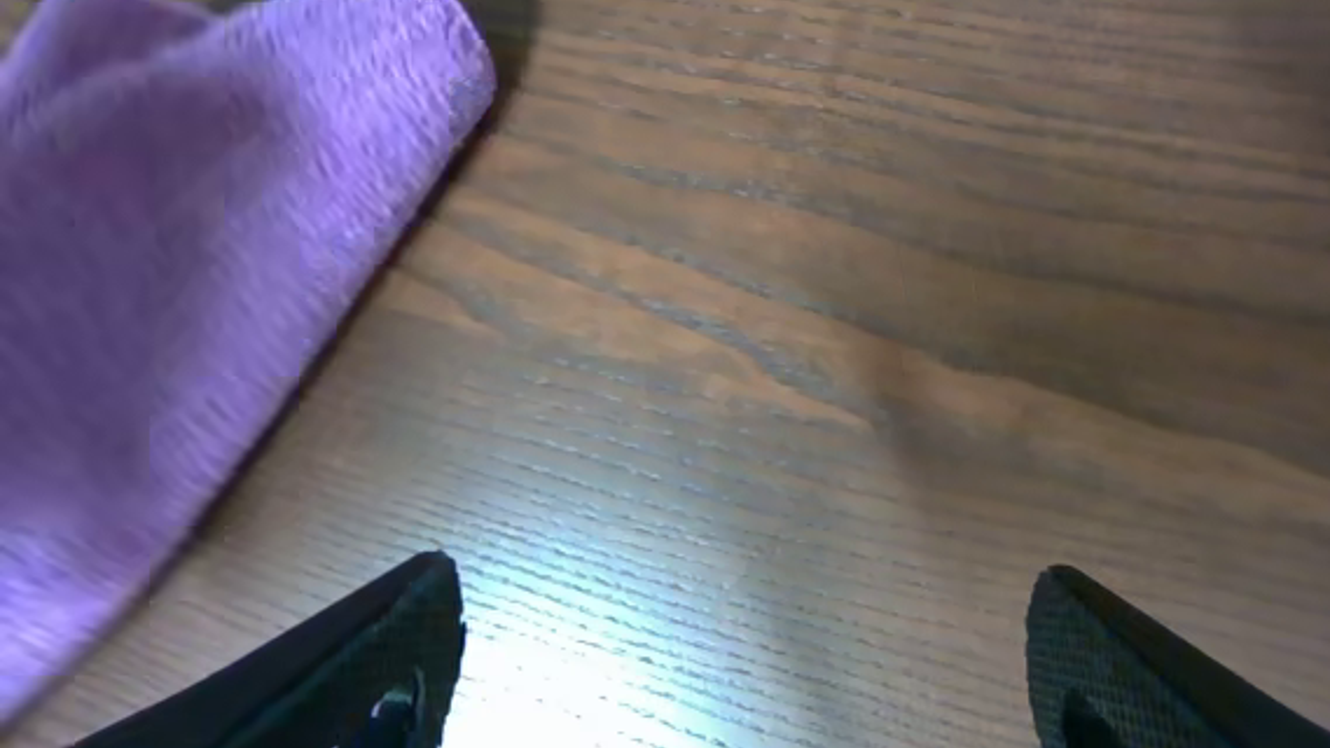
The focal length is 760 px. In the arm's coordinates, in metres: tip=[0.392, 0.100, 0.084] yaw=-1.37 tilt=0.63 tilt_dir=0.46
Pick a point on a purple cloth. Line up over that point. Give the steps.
Purple cloth: pixel (225, 146)
Going straight down, the gripper lands at: (811, 554)
Error right in the picture ≈ -0.159 m
Error up in the picture ≈ 0.106 m
Picture right, in the arm's axes = (cos(yaw), sin(yaw)) = (cos(-1.37), sin(-1.37)) = (0.199, -0.980)
Picture up, in the arm's axes = (-sin(yaw), cos(yaw)) = (0.980, 0.199)
Move = error right * picture right + error up * picture up = -0.159 * (0.199, -0.980) + 0.106 * (0.980, 0.199) = (0.072, 0.177) m
Goal = tip + move = (0.392, 0.100) + (0.072, 0.177) = (0.464, 0.277) m
Distance to move = sqrt(0.072^2 + 0.177^2) = 0.191 m
Lined up before the move (within 0.02 m)? 0.191 >= 0.02, so no
